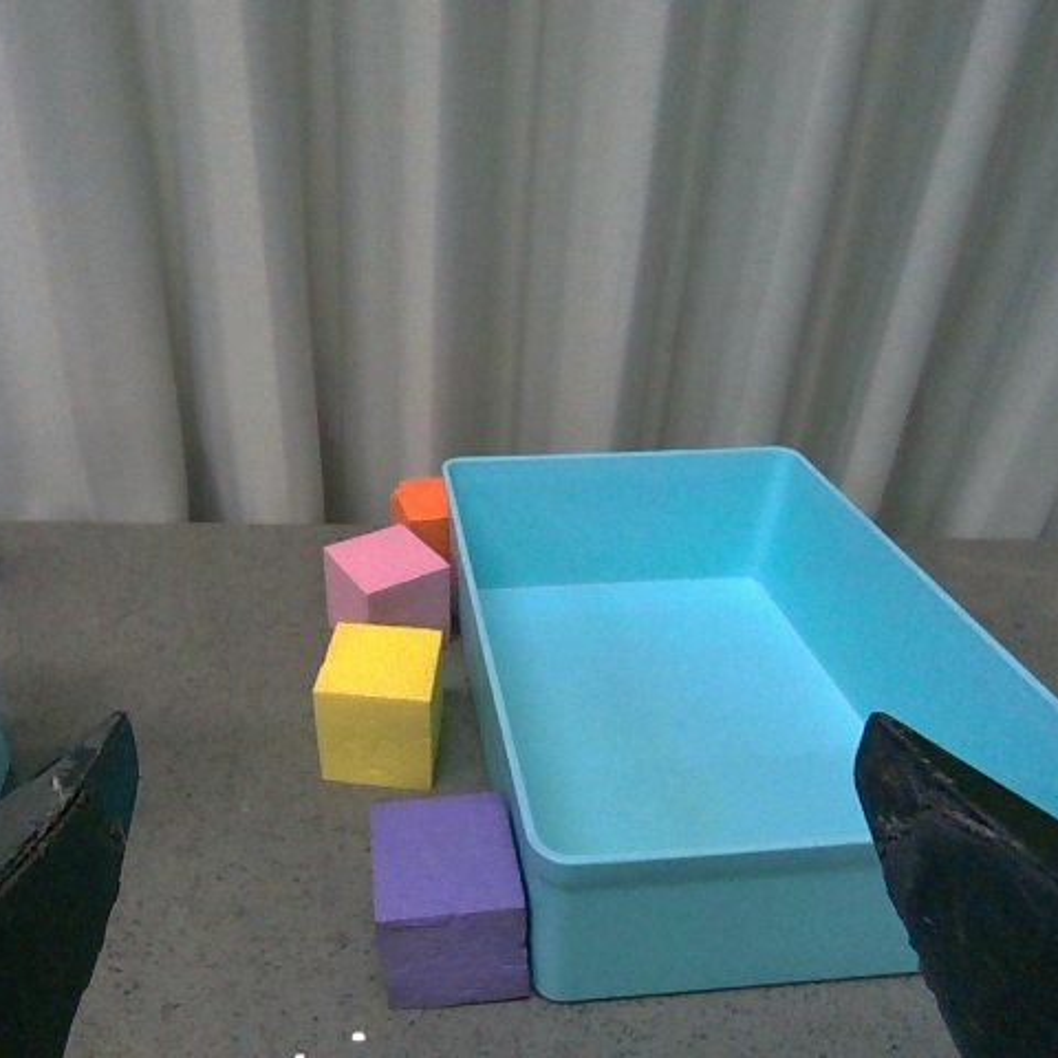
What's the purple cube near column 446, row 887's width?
~57 mm
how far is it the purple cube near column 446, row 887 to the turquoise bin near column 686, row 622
~316 mm
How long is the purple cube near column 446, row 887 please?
~81 mm
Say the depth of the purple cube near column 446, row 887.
~340 mm
